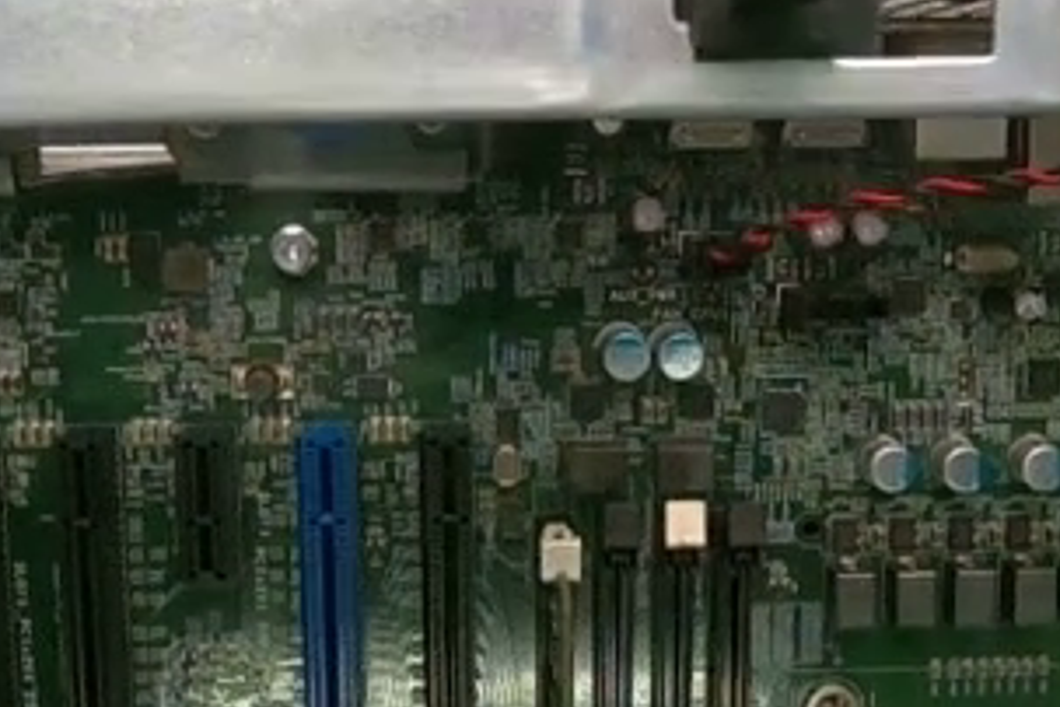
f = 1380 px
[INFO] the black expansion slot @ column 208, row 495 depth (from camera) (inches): 9.1
